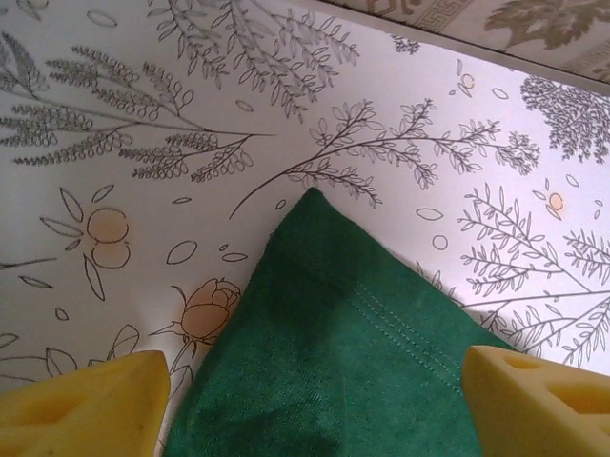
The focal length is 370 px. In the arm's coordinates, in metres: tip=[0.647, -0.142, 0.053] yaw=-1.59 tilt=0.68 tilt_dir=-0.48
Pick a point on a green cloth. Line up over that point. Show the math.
Green cloth: at (335, 359)
Where the gripper would land: (290, 350)
Error right in the picture ≈ 0.016 m
Error up in the picture ≈ -0.004 m
Picture right, in the arm's axes = (cos(yaw), sin(yaw)) = (cos(-1.59), sin(-1.59)) = (-0.019, -1.000)
Picture up, in the arm's axes = (-sin(yaw), cos(yaw)) = (1.000, -0.019)
Move = error right × picture right + error up × picture up = 0.016 × (-0.019, -1.000) + (-0.004) × (1.000, -0.019) = (-0.004, -0.016) m
Goal = tip + move = (0.647, -0.142) + (-0.004, -0.016) = (0.643, -0.158) m
Distance to move = √((-0.004)² + (-0.016)²) = 0.016 m
Lined up before the move (within 0.02 m)? 0.016 < 0.02, so yes
